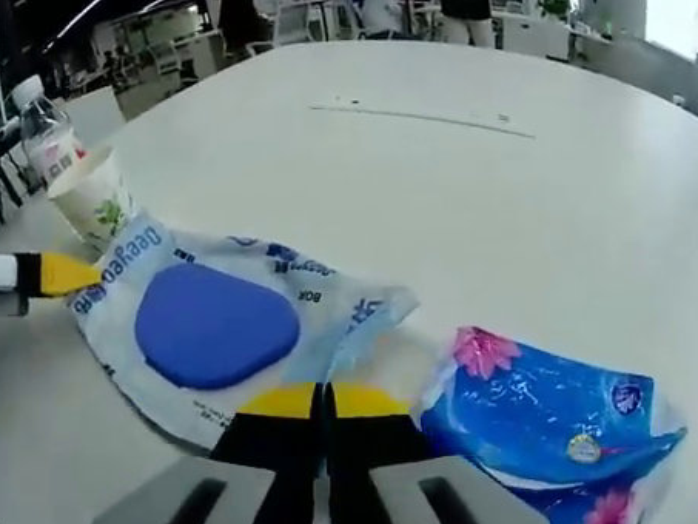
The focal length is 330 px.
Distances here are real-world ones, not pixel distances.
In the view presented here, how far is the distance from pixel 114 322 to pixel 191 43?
13.701 feet

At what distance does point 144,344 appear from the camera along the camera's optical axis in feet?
0.51

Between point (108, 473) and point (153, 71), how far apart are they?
5250 millimetres

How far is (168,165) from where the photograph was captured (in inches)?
13.41

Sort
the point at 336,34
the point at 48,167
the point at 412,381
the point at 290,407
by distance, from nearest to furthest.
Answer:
1. the point at 290,407
2. the point at 412,381
3. the point at 48,167
4. the point at 336,34

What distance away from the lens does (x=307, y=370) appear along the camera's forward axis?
141 millimetres

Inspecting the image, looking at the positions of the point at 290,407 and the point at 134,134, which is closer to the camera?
the point at 290,407

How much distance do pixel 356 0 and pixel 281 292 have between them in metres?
3.30

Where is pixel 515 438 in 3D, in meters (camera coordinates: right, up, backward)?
(0.074, -0.078, -0.114)

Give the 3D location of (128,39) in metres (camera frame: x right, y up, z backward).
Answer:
(-3.412, 3.506, -3.349)

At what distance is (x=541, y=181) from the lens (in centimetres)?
25.0

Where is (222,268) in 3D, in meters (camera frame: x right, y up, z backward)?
(-0.081, -0.005, -0.198)

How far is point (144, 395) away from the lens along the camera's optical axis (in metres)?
0.13

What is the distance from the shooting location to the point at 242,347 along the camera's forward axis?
0.15 meters

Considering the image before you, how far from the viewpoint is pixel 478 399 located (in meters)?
0.13

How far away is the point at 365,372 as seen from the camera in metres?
0.14

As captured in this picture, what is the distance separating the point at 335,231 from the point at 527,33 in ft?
9.60

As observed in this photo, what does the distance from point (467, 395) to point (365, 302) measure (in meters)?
0.07

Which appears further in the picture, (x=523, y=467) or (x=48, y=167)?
(x=48, y=167)

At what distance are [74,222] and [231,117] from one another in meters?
0.31

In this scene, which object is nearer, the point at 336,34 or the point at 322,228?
the point at 322,228

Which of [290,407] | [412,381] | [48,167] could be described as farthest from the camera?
[48,167]

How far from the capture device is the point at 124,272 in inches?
7.65
